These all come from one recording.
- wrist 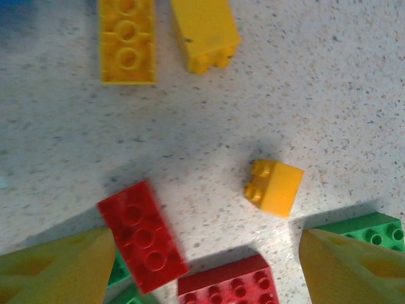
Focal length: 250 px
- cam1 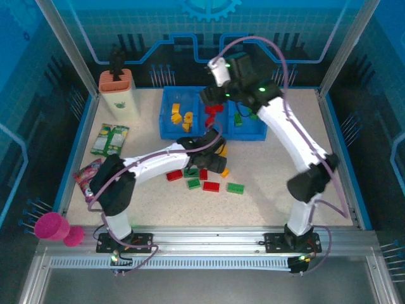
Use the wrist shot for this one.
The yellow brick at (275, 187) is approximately 31 millimeters in width.
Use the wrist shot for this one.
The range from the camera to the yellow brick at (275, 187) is 148 millimeters.
